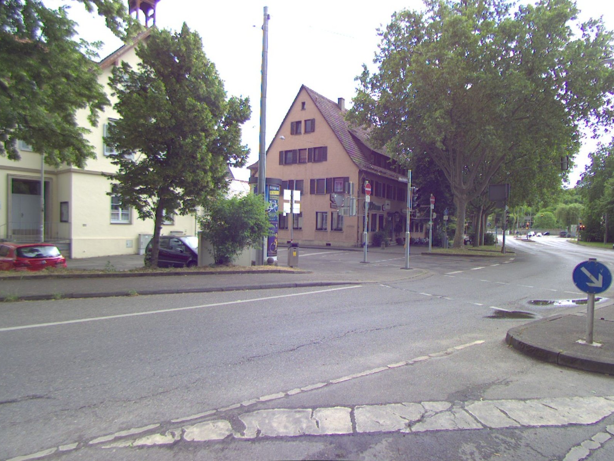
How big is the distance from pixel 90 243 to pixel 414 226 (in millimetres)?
34741

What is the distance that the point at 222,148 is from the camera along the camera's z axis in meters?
11.8

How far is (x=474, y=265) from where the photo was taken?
17.1m

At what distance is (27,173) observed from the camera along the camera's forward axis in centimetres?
2127

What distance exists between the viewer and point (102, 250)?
21.8 metres

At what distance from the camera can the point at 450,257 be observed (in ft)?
71.5

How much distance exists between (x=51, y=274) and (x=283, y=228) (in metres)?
27.7

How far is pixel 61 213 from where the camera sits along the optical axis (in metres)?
22.1

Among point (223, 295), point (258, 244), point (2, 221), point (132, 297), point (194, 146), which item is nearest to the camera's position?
point (132, 297)

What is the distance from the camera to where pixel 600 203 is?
205 feet

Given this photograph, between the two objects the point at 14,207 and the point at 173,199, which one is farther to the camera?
the point at 14,207

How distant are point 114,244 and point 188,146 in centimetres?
1535

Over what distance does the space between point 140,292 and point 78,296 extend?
3.68 ft

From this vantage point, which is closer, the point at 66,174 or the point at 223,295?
the point at 223,295

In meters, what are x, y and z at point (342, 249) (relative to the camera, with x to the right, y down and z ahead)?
(2.61, 1.29, 27.40)

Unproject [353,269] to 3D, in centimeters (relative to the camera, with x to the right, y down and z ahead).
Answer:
(186, 149, 1510)

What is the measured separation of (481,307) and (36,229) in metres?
24.3

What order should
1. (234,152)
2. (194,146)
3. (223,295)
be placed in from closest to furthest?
(223,295), (194,146), (234,152)

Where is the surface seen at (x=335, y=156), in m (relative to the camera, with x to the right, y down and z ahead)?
(2.50, -6.22, 33.33)

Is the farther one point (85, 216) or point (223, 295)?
point (85, 216)

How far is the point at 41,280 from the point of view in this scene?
341 inches

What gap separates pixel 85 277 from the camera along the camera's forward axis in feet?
30.2

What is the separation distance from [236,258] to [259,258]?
1.01m
